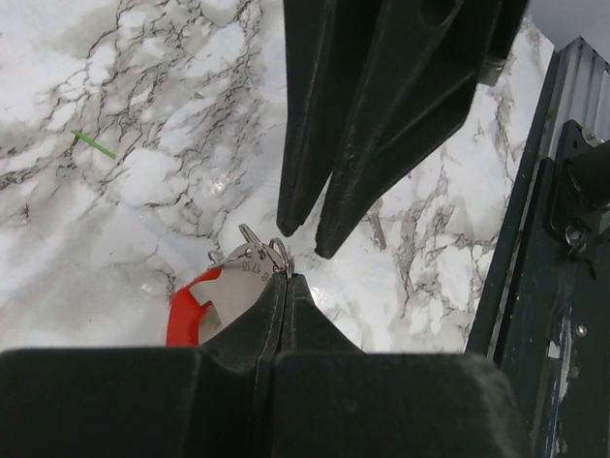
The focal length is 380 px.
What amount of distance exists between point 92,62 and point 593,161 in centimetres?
48.1

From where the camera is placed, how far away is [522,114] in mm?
453

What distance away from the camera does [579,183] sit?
1.370 ft

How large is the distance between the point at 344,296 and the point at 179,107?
17.2 cm

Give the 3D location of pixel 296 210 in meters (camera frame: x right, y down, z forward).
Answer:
(-0.003, -0.006, 0.133)

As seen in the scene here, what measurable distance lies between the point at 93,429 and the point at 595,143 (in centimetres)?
61.4

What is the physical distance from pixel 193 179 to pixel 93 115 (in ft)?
0.23

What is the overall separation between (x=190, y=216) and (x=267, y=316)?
153 millimetres

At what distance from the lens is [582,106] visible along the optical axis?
0.53m

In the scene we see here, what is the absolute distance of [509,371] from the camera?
11.98 inches

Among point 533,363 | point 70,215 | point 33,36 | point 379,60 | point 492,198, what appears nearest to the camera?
point 379,60

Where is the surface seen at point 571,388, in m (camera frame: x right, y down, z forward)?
(0.230, 0.138, 0.321)

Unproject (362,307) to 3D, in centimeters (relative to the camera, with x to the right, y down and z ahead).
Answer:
(4.0, 5.5, 26.5)

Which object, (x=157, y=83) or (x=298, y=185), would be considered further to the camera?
(x=157, y=83)

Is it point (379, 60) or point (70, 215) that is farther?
point (70, 215)

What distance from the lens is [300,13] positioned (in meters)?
0.11

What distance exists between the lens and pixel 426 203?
329 millimetres

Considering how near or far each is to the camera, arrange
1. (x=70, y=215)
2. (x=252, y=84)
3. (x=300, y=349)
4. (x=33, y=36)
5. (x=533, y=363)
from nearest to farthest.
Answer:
(x=300, y=349) → (x=70, y=215) → (x=33, y=36) → (x=252, y=84) → (x=533, y=363)

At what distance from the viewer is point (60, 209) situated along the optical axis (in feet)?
0.68

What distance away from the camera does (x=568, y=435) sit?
0.986 feet

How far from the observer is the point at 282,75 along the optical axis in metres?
0.31

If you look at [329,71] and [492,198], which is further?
[492,198]

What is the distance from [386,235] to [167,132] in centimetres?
17.6
